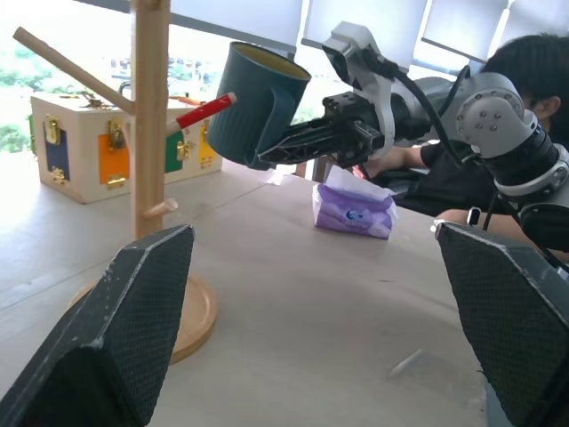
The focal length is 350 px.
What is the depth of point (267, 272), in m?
0.391
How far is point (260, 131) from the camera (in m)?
0.300
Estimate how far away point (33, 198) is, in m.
0.459
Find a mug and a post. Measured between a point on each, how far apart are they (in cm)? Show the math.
Mug: at (268, 82), depth ≈ 28.1 cm
Post: at (151, 15), depth ≈ 19.2 cm
Difference in the image plane ≈ 6.0 cm
Depth difference = 28.1 − 19.2 = 8.9 cm
Total distance = √(difference in the image plane² + depth difference²) = √(6.0² + 8.9²) = 10.7 cm
